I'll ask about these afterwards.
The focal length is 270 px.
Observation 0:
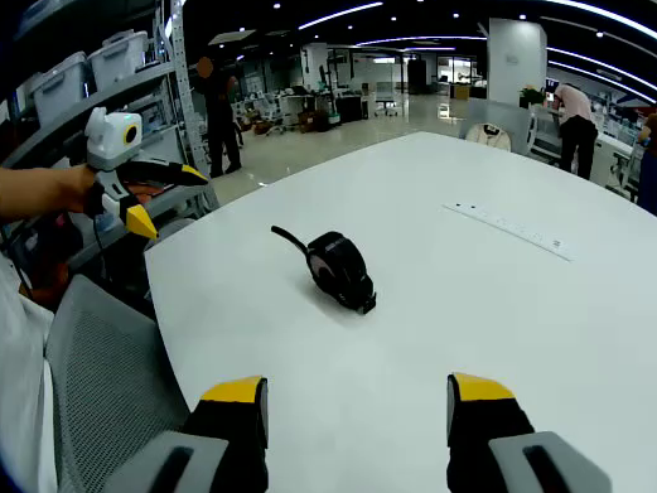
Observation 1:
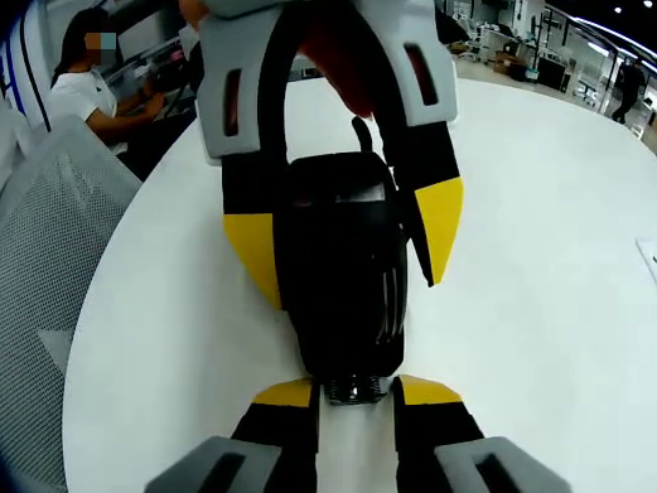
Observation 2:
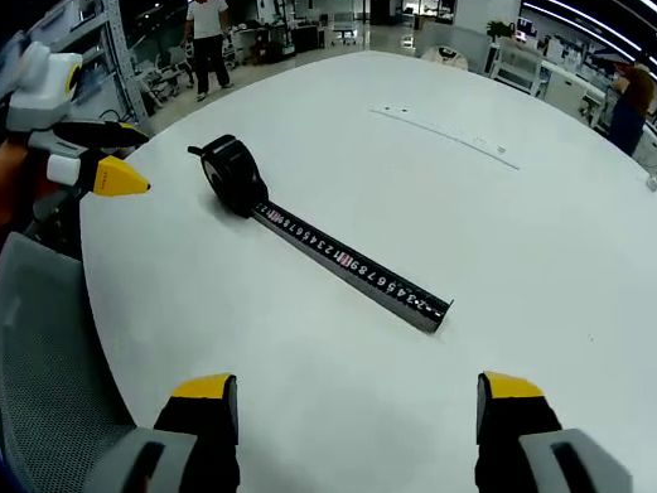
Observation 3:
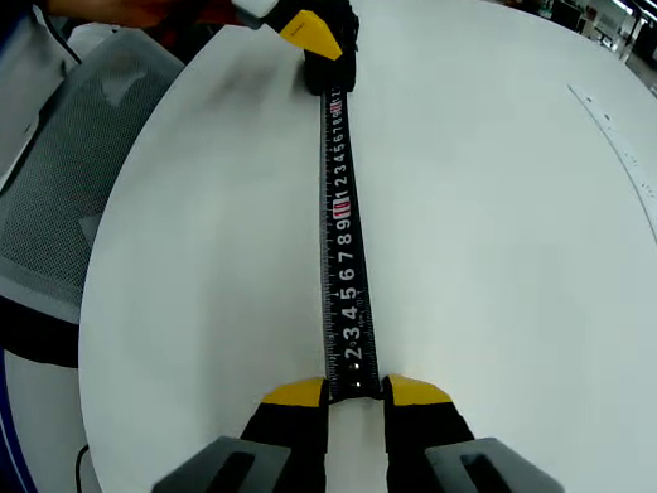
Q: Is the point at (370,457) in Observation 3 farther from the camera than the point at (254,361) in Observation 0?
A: no
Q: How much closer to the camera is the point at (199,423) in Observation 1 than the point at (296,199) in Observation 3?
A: 59 millimeters
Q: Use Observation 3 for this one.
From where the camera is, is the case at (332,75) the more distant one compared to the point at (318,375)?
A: yes
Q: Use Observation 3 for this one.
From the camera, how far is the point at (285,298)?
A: 148 millimeters
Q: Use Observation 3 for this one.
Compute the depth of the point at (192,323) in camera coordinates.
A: 152 millimeters
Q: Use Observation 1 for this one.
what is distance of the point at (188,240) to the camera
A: 204 millimeters
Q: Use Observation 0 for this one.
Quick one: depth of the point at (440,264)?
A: 387 millimeters
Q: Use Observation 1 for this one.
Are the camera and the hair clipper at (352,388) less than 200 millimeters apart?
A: yes
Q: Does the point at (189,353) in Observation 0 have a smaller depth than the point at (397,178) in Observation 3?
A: no
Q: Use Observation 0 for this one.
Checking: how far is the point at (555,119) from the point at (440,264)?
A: 2943 millimeters
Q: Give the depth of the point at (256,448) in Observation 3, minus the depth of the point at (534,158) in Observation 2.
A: -303 millimeters
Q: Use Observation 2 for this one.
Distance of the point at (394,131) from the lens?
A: 409 millimeters
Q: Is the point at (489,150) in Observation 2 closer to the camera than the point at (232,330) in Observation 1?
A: no
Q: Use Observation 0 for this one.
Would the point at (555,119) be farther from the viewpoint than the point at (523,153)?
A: yes
